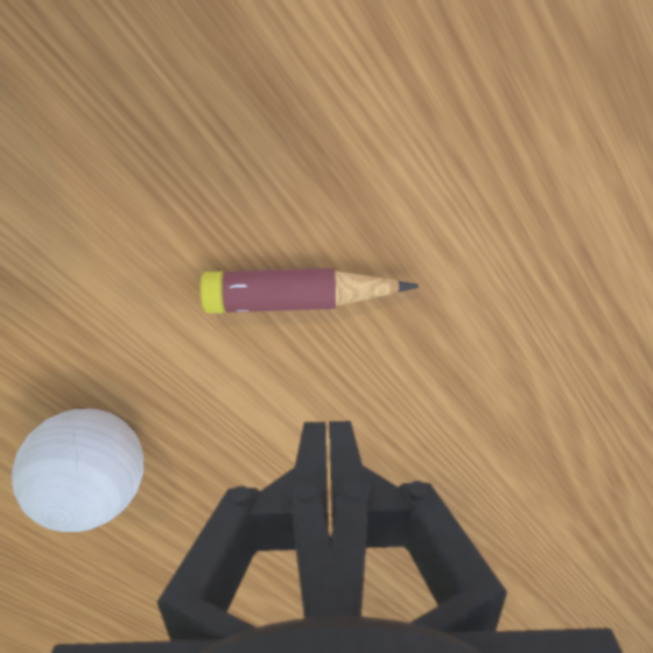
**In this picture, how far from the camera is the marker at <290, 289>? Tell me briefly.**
Depth: 21.0cm.

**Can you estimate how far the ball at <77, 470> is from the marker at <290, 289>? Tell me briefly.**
About 12.1cm, straight-line.

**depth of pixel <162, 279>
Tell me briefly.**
Approximately 22.4cm.

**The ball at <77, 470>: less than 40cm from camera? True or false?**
true

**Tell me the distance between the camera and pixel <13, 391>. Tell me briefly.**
Maybe 25.3cm.

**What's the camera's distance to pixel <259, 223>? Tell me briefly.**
About 21.2cm from the camera.

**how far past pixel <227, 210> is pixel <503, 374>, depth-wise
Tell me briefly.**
5.1cm farther.

